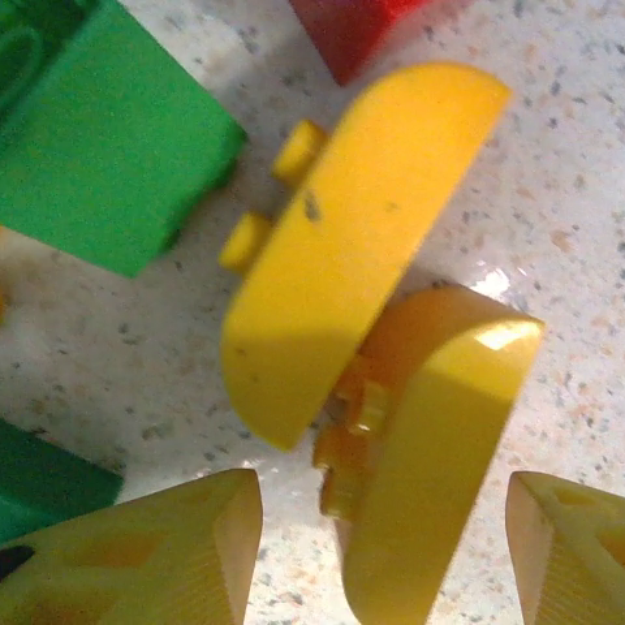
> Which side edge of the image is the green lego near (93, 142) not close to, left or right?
Right.
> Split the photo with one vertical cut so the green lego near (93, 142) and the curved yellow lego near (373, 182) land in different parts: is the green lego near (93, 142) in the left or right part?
Left.
